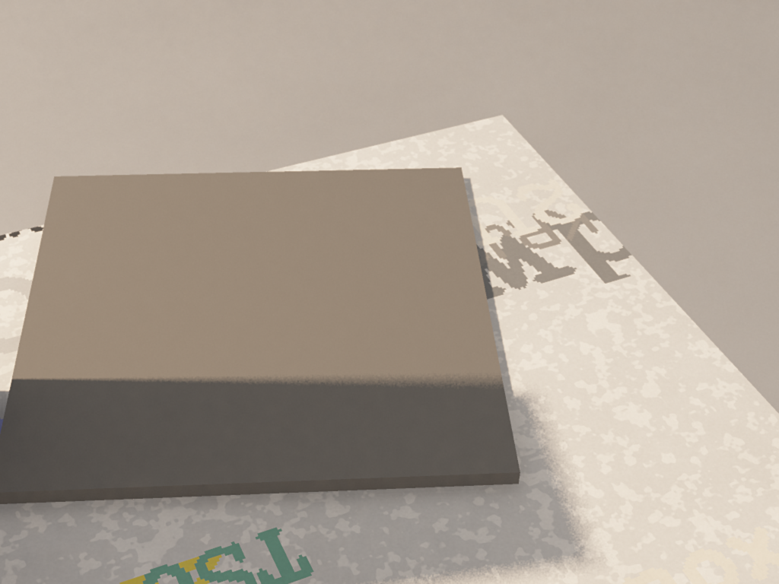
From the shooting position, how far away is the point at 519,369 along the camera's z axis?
0.971 feet

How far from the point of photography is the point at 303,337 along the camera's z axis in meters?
0.30

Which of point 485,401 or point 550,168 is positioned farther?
point 550,168

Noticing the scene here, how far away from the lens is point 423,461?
269 mm

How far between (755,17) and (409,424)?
0.22m

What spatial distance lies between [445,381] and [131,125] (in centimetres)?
13.7

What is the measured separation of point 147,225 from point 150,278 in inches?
0.82

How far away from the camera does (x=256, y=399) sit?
0.924 ft

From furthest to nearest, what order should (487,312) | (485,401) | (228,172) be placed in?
(228,172), (487,312), (485,401)

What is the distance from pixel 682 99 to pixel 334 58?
0.11 meters

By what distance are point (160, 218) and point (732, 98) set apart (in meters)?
0.18

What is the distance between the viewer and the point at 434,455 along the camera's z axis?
0.888 feet

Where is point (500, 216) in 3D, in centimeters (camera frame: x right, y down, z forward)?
(2.9, -2.0, 33.9)

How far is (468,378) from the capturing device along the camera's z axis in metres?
0.29

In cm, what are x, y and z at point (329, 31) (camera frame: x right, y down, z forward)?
(-1.9, -8.3, 41.3)

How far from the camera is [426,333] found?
299 mm

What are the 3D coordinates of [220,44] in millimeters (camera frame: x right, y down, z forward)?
(-53, -77, 405)

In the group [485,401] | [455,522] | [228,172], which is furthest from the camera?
[228,172]

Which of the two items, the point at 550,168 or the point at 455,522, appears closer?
the point at 455,522

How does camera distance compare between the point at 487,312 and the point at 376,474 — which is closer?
the point at 376,474

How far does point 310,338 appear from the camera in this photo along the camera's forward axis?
296 mm

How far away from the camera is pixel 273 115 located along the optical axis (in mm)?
376

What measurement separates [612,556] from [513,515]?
0.02 m
